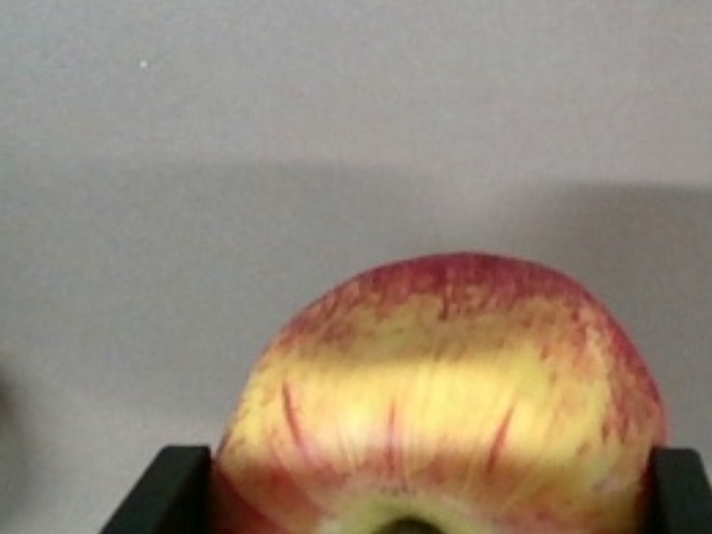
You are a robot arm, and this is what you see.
### how far is the spot at (384, 524) from the small red-and-yellow apple at pixel (431, 491) in real life
(Unit: cm) Tell me briefly.
approx 1.2 centimetres

### Guess how far the small red-and-yellow apple at pixel (431, 491) is from the lens. (Unit: cm) Tell me briefly.
Looks like 14.2 centimetres.

### how far is it the spot at (45, 83) to the spot at (672, 1)
(Unit: cm) Tell me briefly.
~14.7 centimetres

### What's the camera depth reading for the spot at (154, 414), in cm? Answer in a sentence.
Its depth is about 28.2 centimetres.

